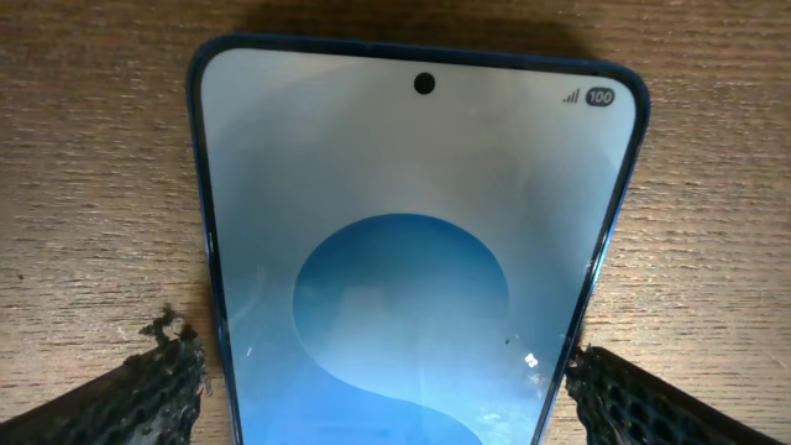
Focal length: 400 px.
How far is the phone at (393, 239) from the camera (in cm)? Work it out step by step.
Real size ≈ 7.7 cm
Edge pixels: (207, 239), (608, 239)
Apparent size = 608 − 207 = 401 px
Depth = focal length × real size / apparent size = 400 × 7.7 / 401 = 7.7 cm
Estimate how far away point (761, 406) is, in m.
0.110
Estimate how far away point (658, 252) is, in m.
0.089
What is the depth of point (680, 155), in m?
0.080
